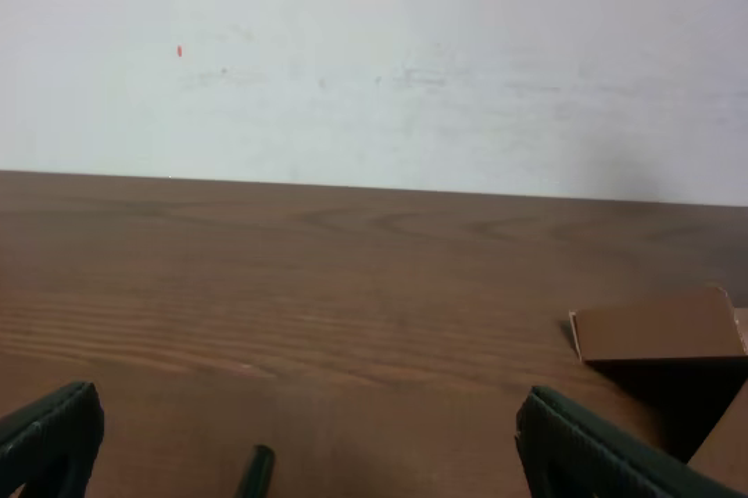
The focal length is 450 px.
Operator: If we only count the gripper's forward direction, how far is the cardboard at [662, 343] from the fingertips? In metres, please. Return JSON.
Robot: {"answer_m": 0.150}
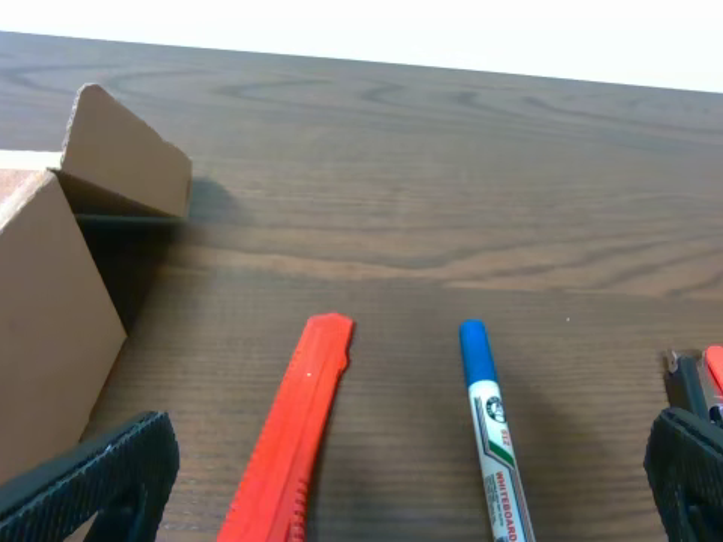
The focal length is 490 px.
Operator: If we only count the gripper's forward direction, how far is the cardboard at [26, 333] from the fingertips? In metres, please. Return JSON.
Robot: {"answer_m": 0.072}
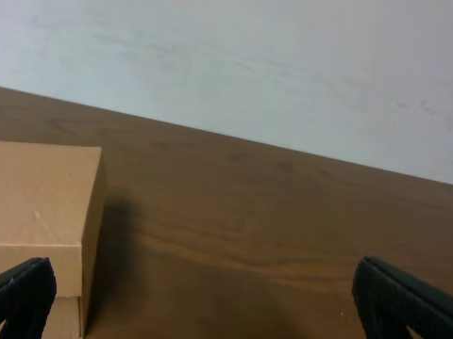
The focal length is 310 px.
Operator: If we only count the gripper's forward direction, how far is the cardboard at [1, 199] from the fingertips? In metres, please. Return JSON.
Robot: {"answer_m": 0.106}
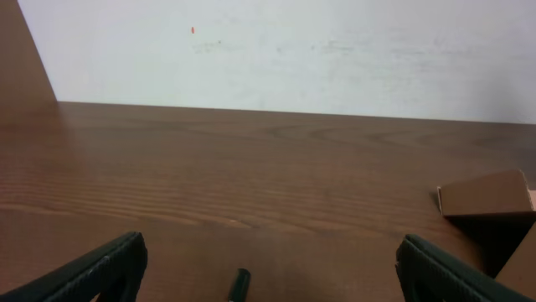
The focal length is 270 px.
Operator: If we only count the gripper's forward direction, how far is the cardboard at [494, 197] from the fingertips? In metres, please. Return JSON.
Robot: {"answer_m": 0.142}
